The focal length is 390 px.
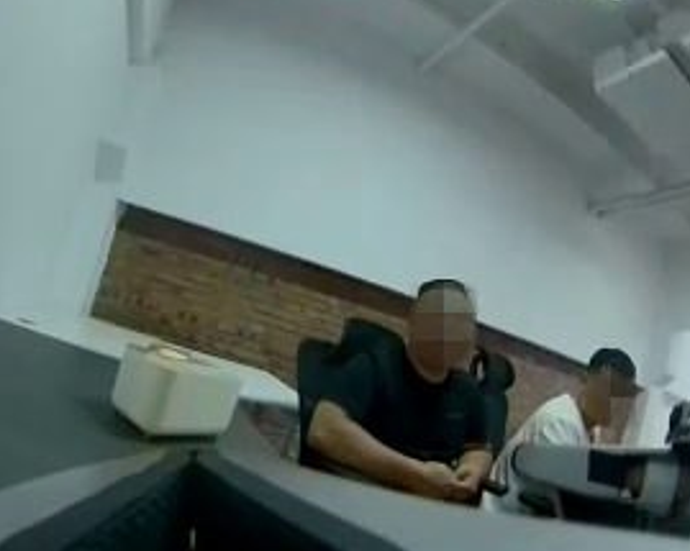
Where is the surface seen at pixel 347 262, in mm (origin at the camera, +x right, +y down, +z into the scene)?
(17, -75, 2352)

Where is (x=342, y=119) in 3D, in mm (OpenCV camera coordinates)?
(21, -964, 2380)

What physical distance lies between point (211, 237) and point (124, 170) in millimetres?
629

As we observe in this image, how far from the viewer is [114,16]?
43.85 inches

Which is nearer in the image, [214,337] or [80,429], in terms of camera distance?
[80,429]

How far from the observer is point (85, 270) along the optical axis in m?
1.55

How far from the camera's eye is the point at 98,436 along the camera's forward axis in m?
0.45

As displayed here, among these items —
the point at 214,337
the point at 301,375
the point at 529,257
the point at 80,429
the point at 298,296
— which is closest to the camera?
the point at 80,429

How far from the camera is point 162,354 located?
59.7 cm

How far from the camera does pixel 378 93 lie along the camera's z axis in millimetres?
2527

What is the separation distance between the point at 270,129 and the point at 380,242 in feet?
3.10

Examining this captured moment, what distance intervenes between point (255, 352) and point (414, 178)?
1506mm

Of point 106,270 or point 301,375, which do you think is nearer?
point 301,375

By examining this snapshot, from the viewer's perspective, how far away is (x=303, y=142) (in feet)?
7.36

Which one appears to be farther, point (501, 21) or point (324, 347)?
point (501, 21)

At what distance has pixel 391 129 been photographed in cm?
255.1

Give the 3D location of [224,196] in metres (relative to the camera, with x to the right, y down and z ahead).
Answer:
(-0.631, -0.437, 2.002)

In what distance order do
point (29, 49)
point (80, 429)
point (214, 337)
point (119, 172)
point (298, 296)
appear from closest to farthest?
1. point (80, 429)
2. point (29, 49)
3. point (119, 172)
4. point (214, 337)
5. point (298, 296)

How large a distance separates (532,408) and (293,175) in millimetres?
2682

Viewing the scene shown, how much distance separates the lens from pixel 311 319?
93.20 inches

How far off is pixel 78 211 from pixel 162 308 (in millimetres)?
708

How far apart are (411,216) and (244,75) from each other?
4.426 feet

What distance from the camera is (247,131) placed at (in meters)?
2.08
